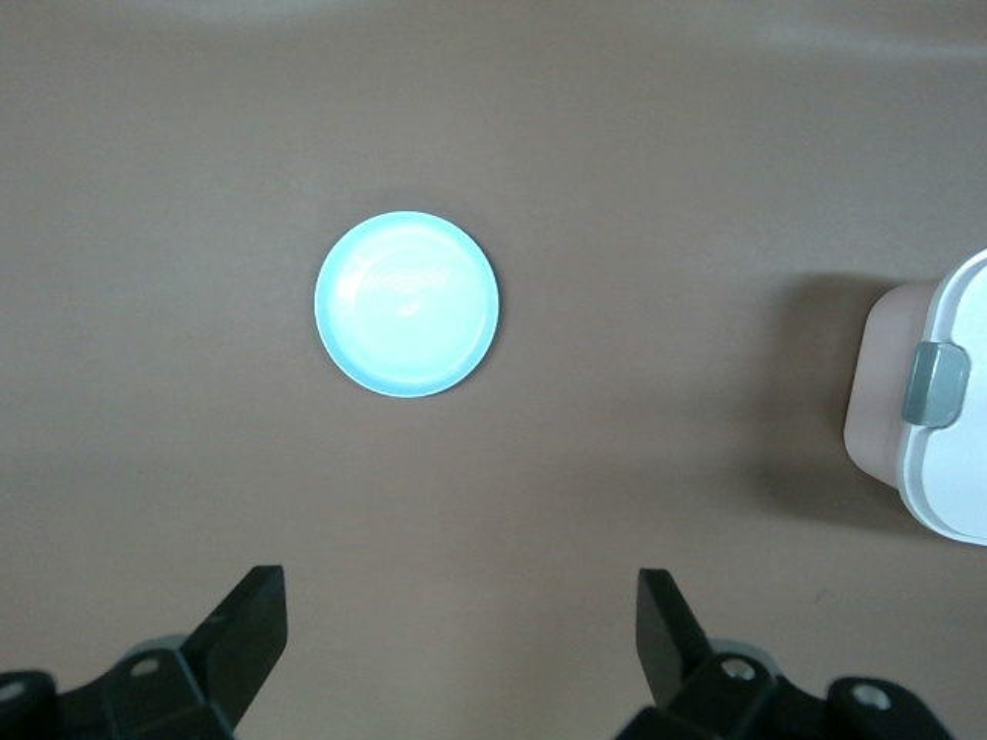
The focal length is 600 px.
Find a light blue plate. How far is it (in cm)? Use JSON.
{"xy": [406, 304], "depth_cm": 61.1}
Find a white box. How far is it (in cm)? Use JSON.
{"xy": [944, 463], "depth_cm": 46.1}
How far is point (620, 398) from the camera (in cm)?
61.9
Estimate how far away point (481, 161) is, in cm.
60.2
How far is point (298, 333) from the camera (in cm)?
62.3
